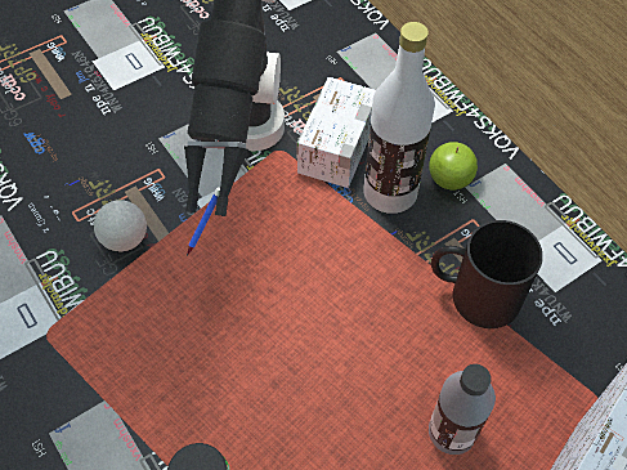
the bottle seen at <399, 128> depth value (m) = 0.989
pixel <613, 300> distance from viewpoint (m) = 1.072
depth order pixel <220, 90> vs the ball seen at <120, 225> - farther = ball seen at <120, 225>
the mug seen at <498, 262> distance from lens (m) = 1.072
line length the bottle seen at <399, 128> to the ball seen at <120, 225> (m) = 0.371
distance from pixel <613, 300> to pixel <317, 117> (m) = 0.463
